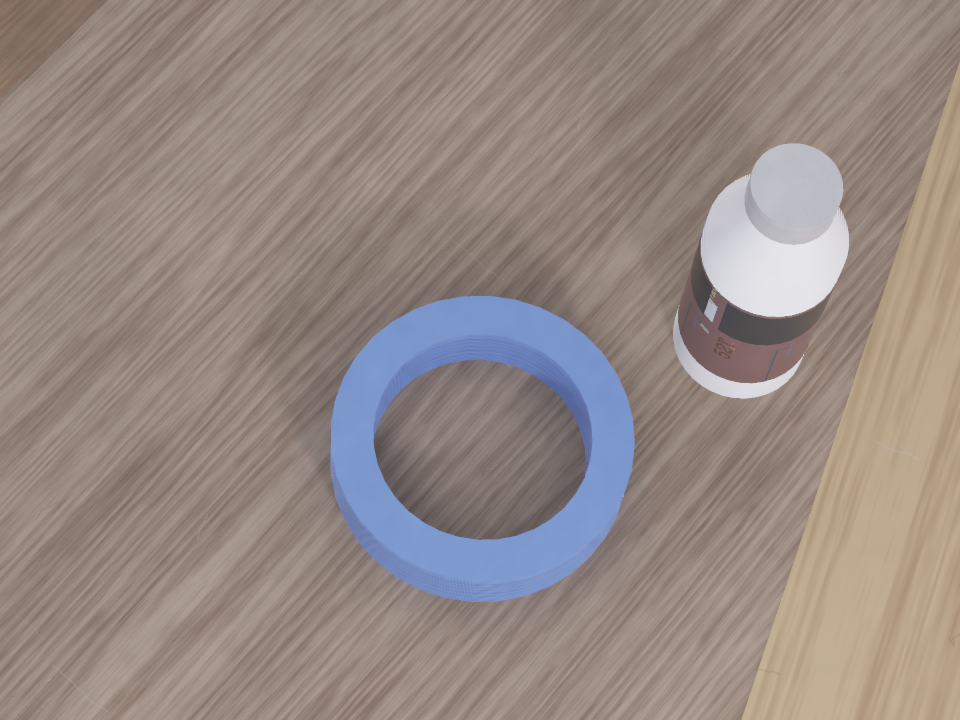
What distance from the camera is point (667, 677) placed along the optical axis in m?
0.934

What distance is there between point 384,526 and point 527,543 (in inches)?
1.93

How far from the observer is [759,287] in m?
0.891

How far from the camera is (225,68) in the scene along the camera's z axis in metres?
1.013

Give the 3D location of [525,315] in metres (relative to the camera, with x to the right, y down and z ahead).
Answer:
(0.016, -0.016, 0.956)

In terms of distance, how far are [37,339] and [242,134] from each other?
4.30 inches

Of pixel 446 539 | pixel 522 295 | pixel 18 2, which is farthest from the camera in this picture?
pixel 18 2

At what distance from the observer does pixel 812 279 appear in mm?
890

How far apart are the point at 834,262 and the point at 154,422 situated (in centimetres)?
24.7

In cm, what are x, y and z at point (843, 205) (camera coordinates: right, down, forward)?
(13.5, -5.7, 100.6)

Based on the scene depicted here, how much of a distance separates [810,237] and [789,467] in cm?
12.3

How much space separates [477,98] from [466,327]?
10.6 centimetres

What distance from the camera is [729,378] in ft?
3.146

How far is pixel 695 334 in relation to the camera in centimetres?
94.8

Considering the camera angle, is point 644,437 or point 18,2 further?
point 18,2

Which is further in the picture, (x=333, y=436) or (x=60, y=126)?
(x=60, y=126)

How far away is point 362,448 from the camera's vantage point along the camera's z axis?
3.062ft

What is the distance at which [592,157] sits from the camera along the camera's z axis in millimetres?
1008

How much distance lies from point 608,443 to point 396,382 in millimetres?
78

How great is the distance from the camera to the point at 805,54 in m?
1.029

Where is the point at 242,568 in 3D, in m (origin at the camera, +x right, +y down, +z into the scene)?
(-0.082, 0.072, 0.940)

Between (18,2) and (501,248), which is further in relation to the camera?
(18,2)

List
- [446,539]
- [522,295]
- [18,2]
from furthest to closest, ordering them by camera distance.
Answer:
1. [18,2]
2. [522,295]
3. [446,539]
